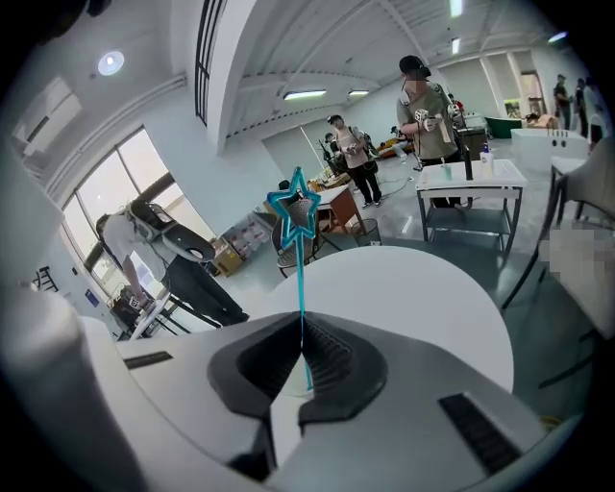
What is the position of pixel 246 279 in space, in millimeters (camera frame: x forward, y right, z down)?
(2521, -1096, 693)

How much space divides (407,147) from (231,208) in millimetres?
6078

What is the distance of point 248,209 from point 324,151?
119.86 inches

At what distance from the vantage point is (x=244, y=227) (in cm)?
319.9

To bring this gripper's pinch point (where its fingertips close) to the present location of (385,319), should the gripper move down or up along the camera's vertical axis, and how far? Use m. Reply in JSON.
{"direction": "down", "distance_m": 0.085}

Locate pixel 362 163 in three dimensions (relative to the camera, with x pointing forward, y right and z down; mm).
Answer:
(2163, 956, -1309)

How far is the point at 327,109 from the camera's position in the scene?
4.344 meters

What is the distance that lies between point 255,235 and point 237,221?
0.674 meters

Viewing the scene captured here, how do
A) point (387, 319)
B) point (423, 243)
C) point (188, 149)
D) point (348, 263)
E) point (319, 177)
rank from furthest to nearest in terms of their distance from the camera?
point (319, 177) > point (188, 149) > point (423, 243) > point (348, 263) > point (387, 319)

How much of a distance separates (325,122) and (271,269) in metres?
5.586

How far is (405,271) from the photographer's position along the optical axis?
0.858 feet

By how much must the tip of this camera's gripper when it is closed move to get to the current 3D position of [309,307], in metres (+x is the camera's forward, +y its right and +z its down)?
(0.212, 0.017, 0.099)

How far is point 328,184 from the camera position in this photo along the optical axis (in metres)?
4.230

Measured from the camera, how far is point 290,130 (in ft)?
13.007

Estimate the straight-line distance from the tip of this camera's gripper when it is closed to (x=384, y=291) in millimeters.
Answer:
229

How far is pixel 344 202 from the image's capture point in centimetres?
168.6

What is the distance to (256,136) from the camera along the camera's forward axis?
133.60 inches

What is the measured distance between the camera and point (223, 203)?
3.240m

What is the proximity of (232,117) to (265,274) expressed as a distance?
323.2cm

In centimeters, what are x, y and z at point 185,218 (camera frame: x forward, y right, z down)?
(305.4, -306.1, -59.2)

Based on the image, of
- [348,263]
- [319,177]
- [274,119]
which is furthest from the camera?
[319,177]

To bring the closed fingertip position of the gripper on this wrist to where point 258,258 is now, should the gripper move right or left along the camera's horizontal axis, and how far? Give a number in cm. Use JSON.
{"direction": "left", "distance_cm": 98.0}

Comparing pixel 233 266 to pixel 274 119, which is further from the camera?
pixel 274 119

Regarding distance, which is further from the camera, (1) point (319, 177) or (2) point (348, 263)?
(1) point (319, 177)

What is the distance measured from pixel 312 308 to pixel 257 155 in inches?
168.22

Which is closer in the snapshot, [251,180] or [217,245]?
[217,245]

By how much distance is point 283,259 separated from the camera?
1.184 meters
